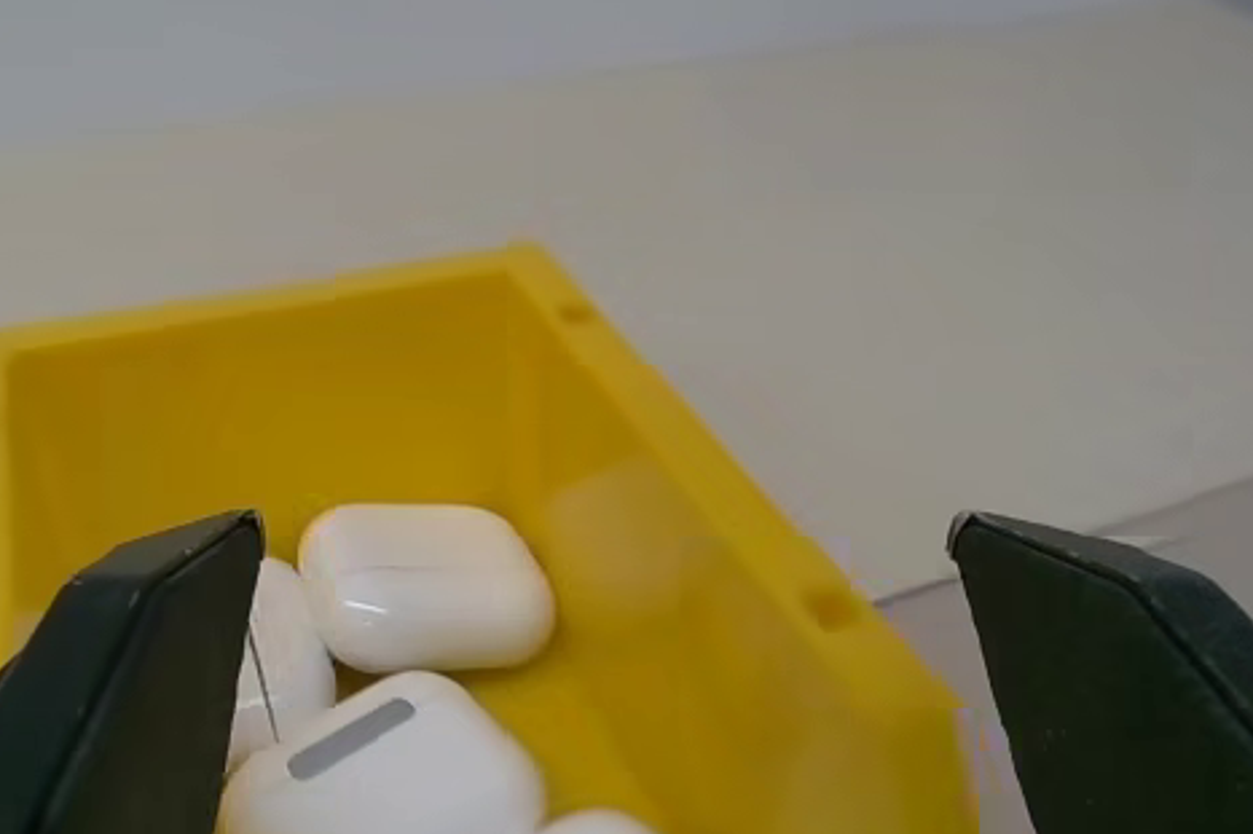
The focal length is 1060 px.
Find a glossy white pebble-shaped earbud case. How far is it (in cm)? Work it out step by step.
Location: (414, 585)
Endpoints: (307, 588), (548, 588)
Span in the image = 548 − 307 = 241 px
Physical span ≈ 4.9 cm
Depth = focal length × physical span ÷ span in the image = 1060 × 4.9 ÷ 241 = 21.6 cm
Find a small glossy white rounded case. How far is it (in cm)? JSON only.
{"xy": [395, 795], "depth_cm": 17.1}
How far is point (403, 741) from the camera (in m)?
0.18
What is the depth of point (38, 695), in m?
0.07
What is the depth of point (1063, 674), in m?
0.08
